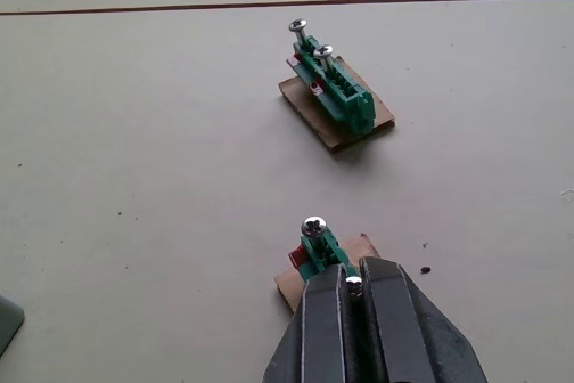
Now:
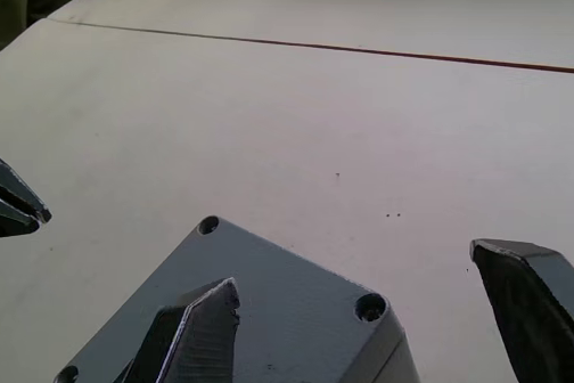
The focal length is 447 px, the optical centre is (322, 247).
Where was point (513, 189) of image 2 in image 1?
[123, 65]
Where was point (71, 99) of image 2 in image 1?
out of view
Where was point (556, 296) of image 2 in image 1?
on the gripper
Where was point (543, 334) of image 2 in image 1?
on the gripper
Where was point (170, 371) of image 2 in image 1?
on the gripper
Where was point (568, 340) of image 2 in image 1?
on the gripper
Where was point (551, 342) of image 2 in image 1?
on the gripper
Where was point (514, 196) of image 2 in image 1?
[123, 71]
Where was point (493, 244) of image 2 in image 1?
on the gripper
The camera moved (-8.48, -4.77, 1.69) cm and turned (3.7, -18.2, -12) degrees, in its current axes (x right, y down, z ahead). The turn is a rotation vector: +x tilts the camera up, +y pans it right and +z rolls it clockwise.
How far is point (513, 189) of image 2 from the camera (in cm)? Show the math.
Match in image 1: (123, 65)
Lens distortion: small
Corrected for the turn = (123, 65) rotated by (-3.7, 18.2, 12) degrees = (313, 89)
Shift in x = 313 - 513 = -200 px
Pixels from centre = 313 - 322 = -9 px
Depth = (focal length * move right - pixels from centre * move ahead) / shift = (447 * (-8.48) - (-9) * 1.69) / (-200) = (-3790.56 - (-15.21)) / (-200) = -3775.35 / (-200) = 18.9 cm
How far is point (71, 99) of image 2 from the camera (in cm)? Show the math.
Match in image 1: out of view, so can't triangulate
Estimated depth ≈ 38.0 cm
